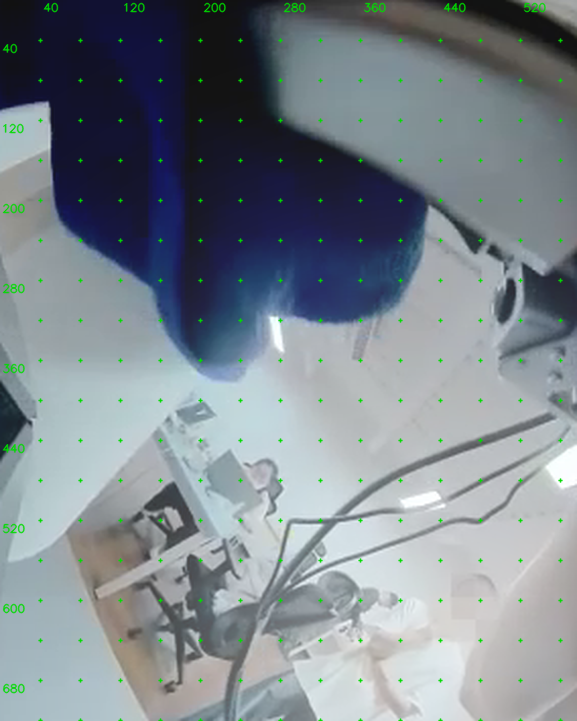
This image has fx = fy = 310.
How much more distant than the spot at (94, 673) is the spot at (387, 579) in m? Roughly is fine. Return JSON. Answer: {"estimate_m": 3.6}
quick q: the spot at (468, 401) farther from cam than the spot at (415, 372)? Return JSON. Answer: {"estimate": false}
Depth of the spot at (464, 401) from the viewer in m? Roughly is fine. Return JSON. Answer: {"estimate_m": 3.0}
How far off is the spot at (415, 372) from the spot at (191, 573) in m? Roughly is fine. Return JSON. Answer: {"estimate_m": 2.9}
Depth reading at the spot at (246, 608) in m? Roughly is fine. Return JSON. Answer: {"estimate_m": 1.2}
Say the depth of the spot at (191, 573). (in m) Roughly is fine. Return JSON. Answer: {"estimate_m": 1.4}
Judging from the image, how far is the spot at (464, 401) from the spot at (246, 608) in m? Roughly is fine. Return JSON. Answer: {"estimate_m": 2.7}
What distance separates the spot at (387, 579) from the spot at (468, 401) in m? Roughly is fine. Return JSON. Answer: {"estimate_m": 2.8}
